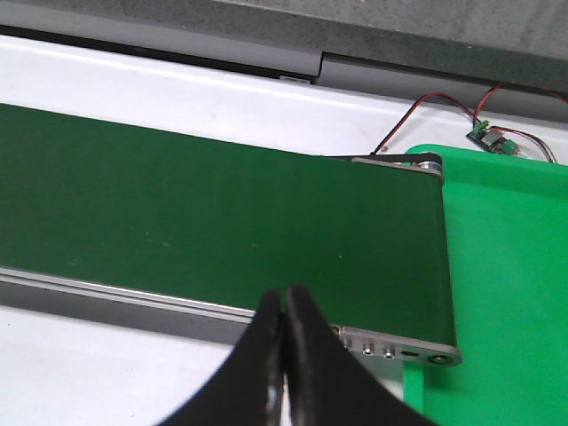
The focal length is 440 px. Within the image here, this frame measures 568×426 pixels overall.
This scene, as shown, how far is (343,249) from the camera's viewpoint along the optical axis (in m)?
0.319

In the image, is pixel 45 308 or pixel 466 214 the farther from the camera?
pixel 466 214

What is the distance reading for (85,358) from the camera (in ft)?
1.059

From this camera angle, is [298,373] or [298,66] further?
[298,66]

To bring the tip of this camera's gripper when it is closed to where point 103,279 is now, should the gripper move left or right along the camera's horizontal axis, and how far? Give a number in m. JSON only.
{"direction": "left", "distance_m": 0.120}

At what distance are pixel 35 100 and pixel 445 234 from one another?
439 millimetres

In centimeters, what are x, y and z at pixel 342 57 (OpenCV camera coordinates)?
(7.1, -17.0, 51.3)

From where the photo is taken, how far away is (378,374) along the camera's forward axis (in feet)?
1.090

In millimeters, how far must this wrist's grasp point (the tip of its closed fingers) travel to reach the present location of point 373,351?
191

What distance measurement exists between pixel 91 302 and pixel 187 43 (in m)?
0.341

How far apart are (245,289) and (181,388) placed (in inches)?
3.59

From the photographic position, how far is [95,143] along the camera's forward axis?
14.18 inches

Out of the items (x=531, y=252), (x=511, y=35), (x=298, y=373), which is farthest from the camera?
(x=511, y=35)

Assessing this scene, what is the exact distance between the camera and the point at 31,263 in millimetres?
292

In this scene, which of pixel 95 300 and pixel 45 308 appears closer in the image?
pixel 95 300

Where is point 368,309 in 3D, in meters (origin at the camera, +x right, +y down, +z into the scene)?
(0.058, 0.071, 0.292)

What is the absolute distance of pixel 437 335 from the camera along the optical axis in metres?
0.283

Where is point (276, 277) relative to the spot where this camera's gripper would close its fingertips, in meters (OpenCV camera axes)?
(-0.006, 0.020, 0.185)

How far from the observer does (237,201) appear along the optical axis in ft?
1.108

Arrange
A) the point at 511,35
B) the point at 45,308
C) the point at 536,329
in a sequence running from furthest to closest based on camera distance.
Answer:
the point at 511,35, the point at 536,329, the point at 45,308

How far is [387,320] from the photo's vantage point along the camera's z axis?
28.8 cm

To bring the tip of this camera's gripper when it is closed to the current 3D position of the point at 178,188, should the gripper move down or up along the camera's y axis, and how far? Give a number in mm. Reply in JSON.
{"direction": "up", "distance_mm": 43}

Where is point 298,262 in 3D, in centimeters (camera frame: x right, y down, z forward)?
(1.2, 4.2, 31.0)

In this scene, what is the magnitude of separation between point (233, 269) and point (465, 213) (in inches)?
9.85

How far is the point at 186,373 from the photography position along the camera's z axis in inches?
12.70

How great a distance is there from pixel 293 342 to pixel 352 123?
17.17 inches

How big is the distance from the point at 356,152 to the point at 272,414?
1.394 ft
